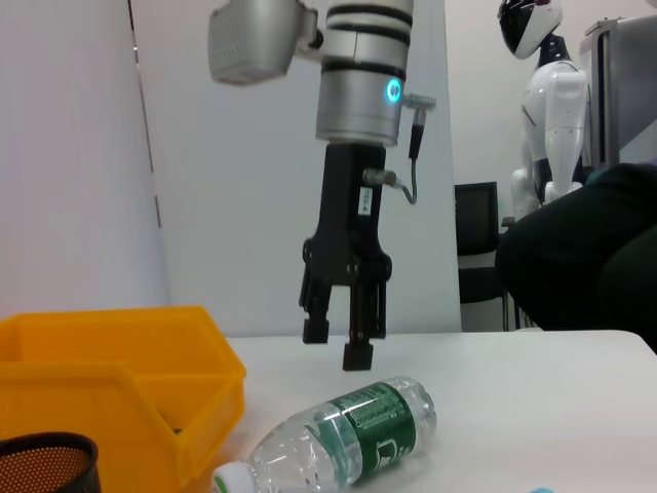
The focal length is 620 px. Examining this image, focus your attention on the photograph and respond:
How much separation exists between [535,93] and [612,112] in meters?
0.226

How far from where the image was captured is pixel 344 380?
0.663m

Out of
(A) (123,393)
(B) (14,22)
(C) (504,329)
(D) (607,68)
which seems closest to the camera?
(A) (123,393)

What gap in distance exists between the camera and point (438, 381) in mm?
642

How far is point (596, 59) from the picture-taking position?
6.120ft

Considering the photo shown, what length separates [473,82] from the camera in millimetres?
2665

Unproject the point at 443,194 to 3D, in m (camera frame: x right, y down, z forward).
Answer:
(0.150, -0.067, 0.769)

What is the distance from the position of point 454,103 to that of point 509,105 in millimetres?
229

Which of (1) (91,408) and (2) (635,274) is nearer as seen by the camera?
(1) (91,408)

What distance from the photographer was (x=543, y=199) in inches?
77.92

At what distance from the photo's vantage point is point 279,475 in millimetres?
413

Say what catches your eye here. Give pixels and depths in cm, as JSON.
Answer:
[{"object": "bottle", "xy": [349, 437], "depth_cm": 43.7}]

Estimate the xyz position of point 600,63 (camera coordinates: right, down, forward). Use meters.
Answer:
(0.821, -0.550, 1.864)

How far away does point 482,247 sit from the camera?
268.9 cm

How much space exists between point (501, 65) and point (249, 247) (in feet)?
6.996

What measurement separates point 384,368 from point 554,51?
1.569 meters

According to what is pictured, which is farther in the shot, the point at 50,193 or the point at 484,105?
the point at 484,105

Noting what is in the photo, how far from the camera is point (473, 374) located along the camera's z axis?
2.141 ft
